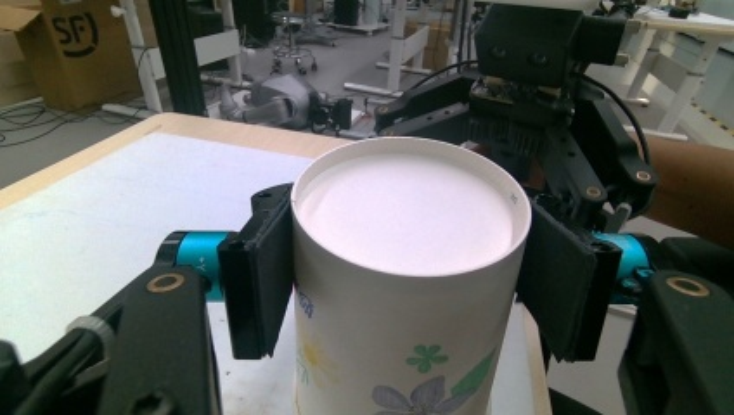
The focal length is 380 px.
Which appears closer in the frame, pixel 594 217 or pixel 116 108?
pixel 594 217

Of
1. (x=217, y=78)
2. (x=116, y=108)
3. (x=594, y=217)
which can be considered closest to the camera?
(x=594, y=217)

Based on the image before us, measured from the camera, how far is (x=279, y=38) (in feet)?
11.62

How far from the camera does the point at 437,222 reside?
8.7 cm

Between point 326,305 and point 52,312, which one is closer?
point 326,305

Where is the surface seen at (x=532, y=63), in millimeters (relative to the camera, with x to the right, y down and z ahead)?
(72, -62, 162)

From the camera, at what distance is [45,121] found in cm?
190.3

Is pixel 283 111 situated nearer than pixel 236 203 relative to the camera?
No

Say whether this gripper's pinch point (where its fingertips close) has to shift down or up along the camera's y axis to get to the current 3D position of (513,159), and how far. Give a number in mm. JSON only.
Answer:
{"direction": "up", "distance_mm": 31}

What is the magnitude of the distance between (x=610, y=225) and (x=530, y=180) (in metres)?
0.07

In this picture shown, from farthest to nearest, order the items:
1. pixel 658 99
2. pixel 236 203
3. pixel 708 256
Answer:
pixel 658 99 > pixel 236 203 > pixel 708 256

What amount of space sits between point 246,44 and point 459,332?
3716mm

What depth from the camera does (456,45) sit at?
1.66m

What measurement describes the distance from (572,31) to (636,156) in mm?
56

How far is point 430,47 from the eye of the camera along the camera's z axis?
10.088ft

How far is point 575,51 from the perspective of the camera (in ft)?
0.52

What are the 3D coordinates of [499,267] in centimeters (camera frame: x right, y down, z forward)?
(2.7, 1.2, 7.5)

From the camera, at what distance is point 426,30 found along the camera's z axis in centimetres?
297.1

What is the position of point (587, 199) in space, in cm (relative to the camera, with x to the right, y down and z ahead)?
(8.3, -0.2, 13.9)

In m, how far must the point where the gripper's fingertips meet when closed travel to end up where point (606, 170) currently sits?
0.10

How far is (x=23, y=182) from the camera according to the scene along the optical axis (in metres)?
0.43

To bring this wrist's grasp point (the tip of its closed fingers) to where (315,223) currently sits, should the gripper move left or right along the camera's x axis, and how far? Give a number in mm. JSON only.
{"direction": "left", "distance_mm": 22}

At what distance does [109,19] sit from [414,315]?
257.1 cm

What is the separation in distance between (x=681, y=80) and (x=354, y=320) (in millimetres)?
3003

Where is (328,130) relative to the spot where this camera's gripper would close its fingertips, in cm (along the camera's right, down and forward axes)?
(-20.4, -39.1, 181.2)

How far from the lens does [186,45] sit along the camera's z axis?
1.16 metres

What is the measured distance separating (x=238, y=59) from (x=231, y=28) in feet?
0.69
